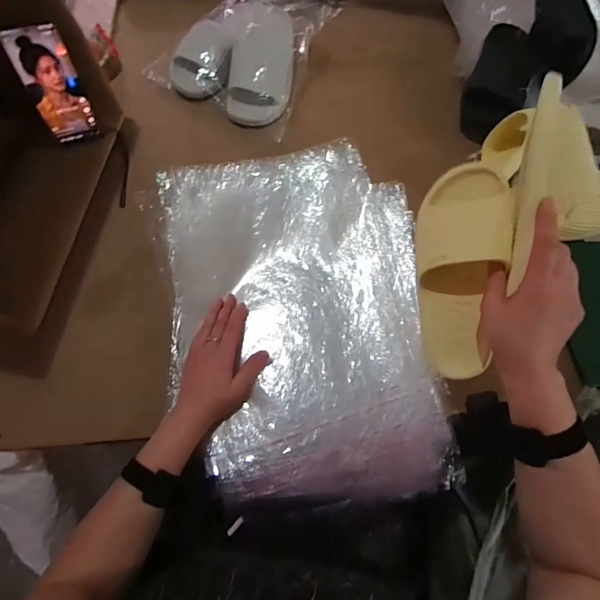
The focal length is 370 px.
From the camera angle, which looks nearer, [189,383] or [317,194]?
[189,383]

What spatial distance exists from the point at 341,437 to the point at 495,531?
0.296 metres

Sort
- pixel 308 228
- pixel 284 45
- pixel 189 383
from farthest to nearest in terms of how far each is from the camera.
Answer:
pixel 284 45 → pixel 308 228 → pixel 189 383

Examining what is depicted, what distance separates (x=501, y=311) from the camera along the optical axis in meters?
0.374

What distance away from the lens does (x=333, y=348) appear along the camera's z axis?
0.514m

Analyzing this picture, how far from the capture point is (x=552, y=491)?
36.5cm

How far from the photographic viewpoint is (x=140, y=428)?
1.719ft

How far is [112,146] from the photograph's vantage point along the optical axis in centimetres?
62.7

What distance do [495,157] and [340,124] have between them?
0.318m

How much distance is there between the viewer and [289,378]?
1.629ft

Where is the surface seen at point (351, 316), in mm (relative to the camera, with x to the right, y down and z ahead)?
(73, 24, 530)

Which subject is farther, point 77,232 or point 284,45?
point 284,45

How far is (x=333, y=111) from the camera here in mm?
790

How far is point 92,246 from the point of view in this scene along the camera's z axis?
0.573 metres

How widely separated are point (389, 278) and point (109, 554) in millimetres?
471

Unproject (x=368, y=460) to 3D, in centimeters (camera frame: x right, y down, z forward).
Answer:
(8.7, 20.4, 47.7)

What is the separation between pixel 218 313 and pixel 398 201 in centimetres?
33.2

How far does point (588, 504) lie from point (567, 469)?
31 mm

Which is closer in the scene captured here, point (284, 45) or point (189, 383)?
point (189, 383)

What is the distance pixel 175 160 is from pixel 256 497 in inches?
22.05

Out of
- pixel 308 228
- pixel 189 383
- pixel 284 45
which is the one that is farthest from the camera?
pixel 284 45

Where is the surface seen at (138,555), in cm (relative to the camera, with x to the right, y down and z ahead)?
(-17.9, 28.3, 41.4)

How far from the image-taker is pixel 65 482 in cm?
57.8
